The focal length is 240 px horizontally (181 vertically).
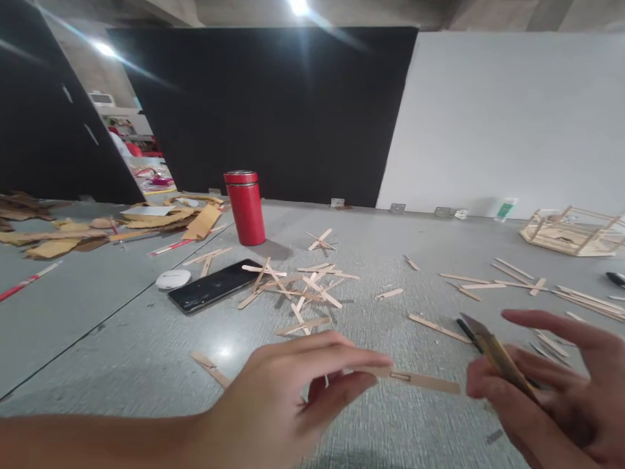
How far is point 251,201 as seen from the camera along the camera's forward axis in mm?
520

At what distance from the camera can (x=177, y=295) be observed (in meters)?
0.415

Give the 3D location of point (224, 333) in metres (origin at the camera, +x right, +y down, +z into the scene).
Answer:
(-0.126, 0.190, 0.343)

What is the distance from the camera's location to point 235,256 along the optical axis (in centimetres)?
54.3

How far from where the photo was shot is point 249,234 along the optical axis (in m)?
0.573

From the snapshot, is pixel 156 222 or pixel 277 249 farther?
pixel 156 222

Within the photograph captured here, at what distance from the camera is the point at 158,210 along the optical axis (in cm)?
74.5

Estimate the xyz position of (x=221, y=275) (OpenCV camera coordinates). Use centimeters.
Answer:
(-17.4, 10.5, 46.1)

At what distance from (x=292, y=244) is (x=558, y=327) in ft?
1.673

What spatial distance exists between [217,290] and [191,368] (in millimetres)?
156

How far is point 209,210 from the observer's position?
716mm

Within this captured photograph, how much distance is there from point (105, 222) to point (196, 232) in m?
0.265

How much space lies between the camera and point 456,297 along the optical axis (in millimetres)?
417

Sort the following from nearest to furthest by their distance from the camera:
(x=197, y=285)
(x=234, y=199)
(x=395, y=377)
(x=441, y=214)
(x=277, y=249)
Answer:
(x=395, y=377), (x=197, y=285), (x=234, y=199), (x=277, y=249), (x=441, y=214)

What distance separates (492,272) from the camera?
0.496 meters

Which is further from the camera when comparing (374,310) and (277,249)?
(277,249)

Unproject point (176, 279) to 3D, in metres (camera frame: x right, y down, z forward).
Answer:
(-0.247, 0.108, 0.440)

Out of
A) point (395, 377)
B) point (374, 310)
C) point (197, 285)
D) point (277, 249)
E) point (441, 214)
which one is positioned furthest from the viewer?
point (441, 214)

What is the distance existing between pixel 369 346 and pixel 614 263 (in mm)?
705

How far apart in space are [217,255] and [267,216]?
10.92 inches

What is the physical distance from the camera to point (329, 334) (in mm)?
182

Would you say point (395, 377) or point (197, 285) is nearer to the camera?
point (395, 377)

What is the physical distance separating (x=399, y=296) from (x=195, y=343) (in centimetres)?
33.5
